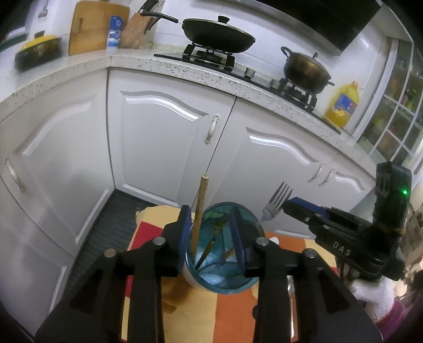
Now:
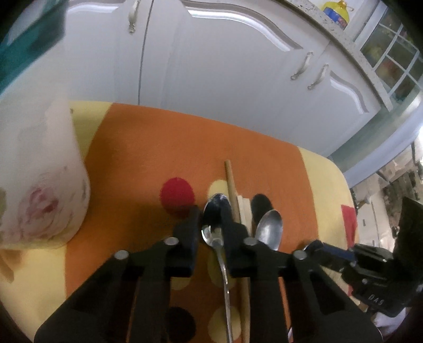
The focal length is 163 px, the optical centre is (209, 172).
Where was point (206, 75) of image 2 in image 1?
[252, 180]
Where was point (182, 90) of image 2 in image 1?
[234, 187]
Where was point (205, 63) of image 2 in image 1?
[253, 173]
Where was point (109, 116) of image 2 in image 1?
hidden
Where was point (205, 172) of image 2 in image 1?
hidden
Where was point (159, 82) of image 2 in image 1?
[219, 180]
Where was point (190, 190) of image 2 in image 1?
hidden
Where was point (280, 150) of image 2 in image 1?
[295, 243]
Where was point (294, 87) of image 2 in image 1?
[309, 186]
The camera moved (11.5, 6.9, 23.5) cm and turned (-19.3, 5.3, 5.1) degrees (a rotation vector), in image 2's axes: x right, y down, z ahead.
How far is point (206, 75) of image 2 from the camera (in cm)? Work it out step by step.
Same point in image 1: (252, 180)
Lens distortion: too large to triangulate
Estimated depth ≈ 38.6 cm
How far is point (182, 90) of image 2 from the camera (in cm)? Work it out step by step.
Same point in image 1: (234, 187)
Lens distortion: too large to triangulate
Estimated depth ≈ 43.2 cm
